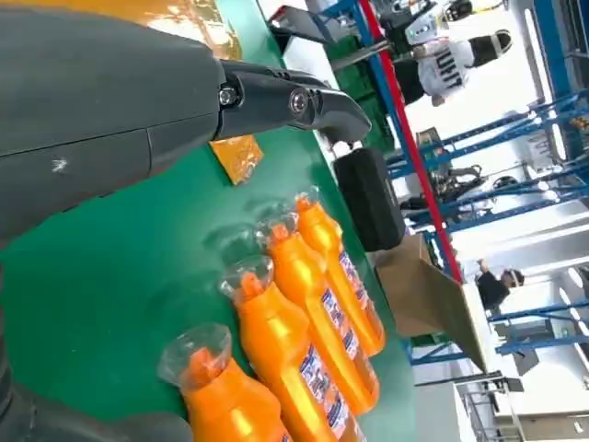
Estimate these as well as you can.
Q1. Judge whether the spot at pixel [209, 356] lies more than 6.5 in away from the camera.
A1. Yes

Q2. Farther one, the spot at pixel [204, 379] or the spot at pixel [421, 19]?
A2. spot at pixel [421, 19]

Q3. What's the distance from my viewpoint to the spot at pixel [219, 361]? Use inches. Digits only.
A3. 12.4

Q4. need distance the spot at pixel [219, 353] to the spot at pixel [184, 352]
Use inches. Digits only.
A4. 1.1

